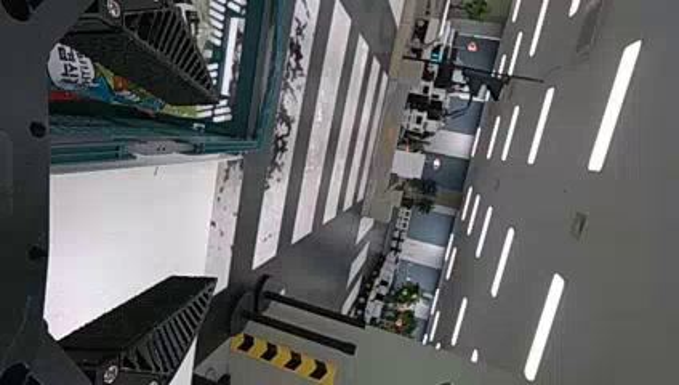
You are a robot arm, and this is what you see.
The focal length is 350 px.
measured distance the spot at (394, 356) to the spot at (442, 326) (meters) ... 8.8
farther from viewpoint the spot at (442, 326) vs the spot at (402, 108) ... spot at (442, 326)
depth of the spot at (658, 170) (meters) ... 2.5
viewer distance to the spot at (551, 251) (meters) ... 4.1
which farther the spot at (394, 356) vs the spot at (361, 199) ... spot at (361, 199)
